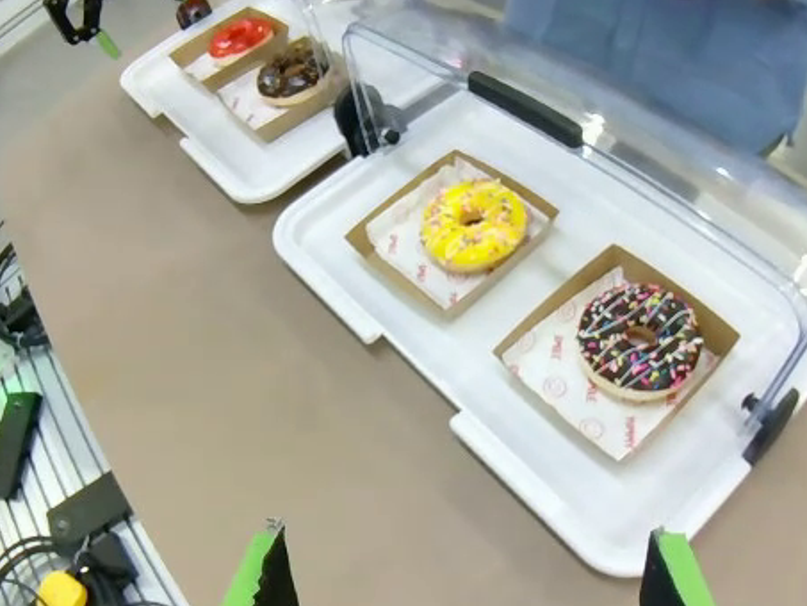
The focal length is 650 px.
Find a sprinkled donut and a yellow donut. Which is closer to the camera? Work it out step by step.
Sprinkled donut: at (638, 337), depth: about 45.7 cm
Yellow donut: at (476, 220), depth: about 55.3 cm
Comparison: 45.7 < 55.3
Closer to the camera: sprinkled donut
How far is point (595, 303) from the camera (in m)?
0.480
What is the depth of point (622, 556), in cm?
39.8
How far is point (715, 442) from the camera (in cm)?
44.0
